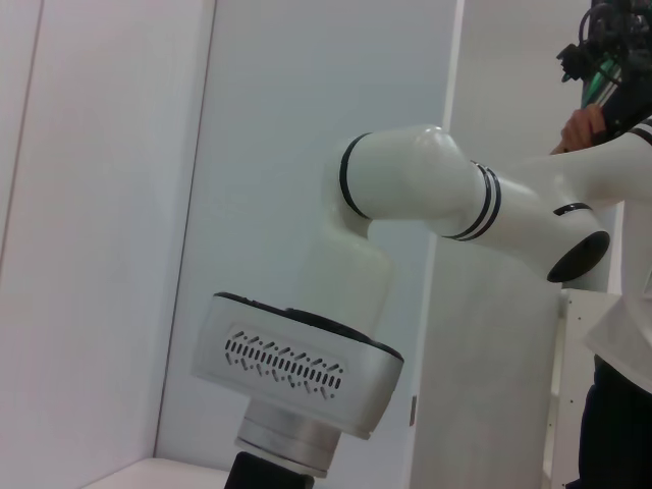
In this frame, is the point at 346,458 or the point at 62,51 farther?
the point at 346,458

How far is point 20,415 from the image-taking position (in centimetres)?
65.6

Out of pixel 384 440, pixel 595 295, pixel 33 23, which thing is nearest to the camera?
pixel 33 23

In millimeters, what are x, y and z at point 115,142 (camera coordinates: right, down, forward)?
(-256, -132, 785)

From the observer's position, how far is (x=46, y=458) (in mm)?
700

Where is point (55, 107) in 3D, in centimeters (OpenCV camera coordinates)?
(-28.3, -15.0, 67.2)

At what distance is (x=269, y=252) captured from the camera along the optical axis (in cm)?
96.1

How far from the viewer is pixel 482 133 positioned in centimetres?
206.0

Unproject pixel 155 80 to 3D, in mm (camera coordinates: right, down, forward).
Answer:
(-228, -232, 868)

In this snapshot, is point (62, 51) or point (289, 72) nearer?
point (62, 51)

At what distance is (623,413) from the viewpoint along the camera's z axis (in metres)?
1.063

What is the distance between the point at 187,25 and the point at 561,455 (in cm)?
151.5

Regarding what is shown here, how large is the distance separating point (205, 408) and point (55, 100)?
49.9 cm

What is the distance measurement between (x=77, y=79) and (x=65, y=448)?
1.402ft

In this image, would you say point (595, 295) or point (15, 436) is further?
point (595, 295)

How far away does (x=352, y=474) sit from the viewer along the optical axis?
2.946ft

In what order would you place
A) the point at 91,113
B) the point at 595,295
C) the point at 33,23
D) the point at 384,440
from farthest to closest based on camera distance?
the point at 595,295 > the point at 384,440 > the point at 91,113 > the point at 33,23

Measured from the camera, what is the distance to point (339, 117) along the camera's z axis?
96.8cm

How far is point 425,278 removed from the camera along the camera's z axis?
3.032 feet

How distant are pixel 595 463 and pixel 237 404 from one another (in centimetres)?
62.7

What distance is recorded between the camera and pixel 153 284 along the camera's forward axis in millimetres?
904

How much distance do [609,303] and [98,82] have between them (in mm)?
1539

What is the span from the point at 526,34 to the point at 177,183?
5.122 feet
